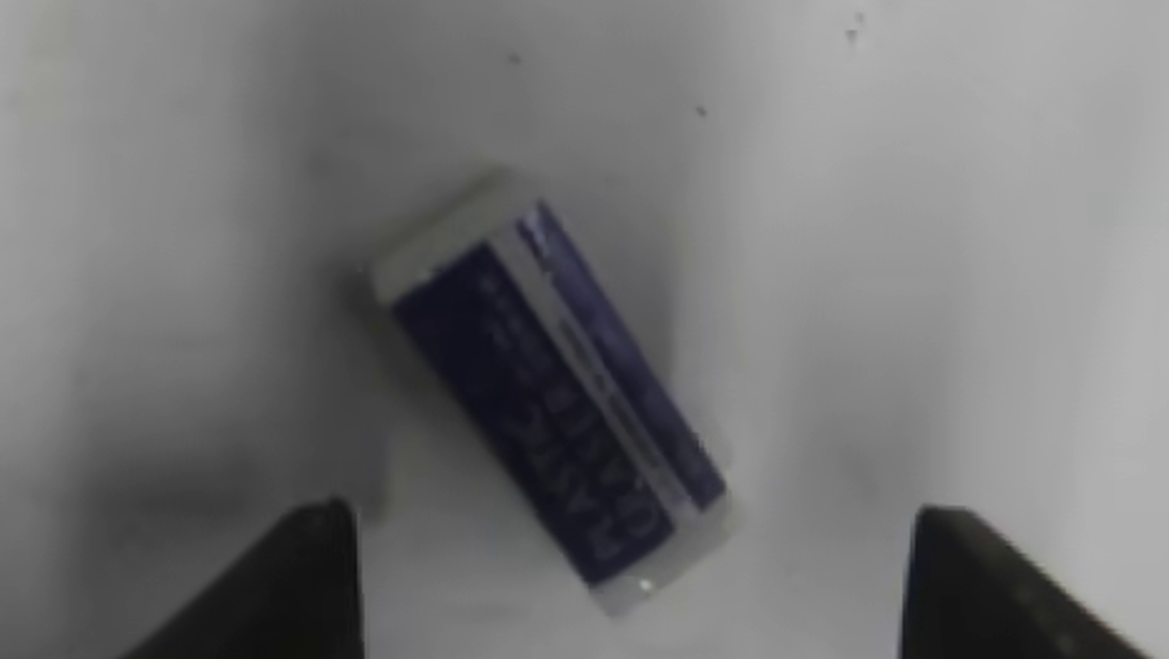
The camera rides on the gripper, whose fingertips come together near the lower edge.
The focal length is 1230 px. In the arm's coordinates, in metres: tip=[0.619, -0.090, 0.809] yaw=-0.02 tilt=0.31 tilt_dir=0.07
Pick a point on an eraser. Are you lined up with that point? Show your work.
Eraser: at (556, 391)
Spot straight below the gripper: (573, 520)
Gap right in the image ≈ -0.001 m
Gap up in the image ≈ 0.016 m
Image right, in the arm's axes = (cos(yaw), sin(yaw)) = (cos(-0.02), sin(-0.02)) = (1.000, -0.020)
Image up, in the arm's axes = (-sin(yaw), cos(yaw)) = (0.020, 1.000)
Move = gap right · image right + gap up · image up = -0.001 · (1.000, -0.020) + 0.016 · (0.020, 1.000) = (-0.001, 0.016) m
Target = tip + move = (0.619, -0.090) + (-0.001, 0.016) = (0.618, -0.074) m
Distance to move = √((-0.001)² + 0.016²) = 0.016 m
Lined up (within 0.02 m)? 0.016 < 0.02, so yes
